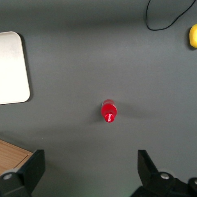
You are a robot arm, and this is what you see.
From the viewpoint of this shot, is the red bottle seen at column 108, row 111 under 29 centimetres away?
No
which is nearer, pixel column 147, row 160 or pixel column 67, row 100
Pixel column 147, row 160
Give an estimate of the distance between pixel column 156, row 62 and the red bottle seen at column 108, row 111. No need to be exact. Spell it out.
Twenty-nine centimetres
What's the camera-distance offset of pixel column 156, row 62 beyond pixel column 31, row 169? No need to be exact. Spell it out.
Forty-eight centimetres
pixel column 193, row 161 further than 140 centimetres from cam
No
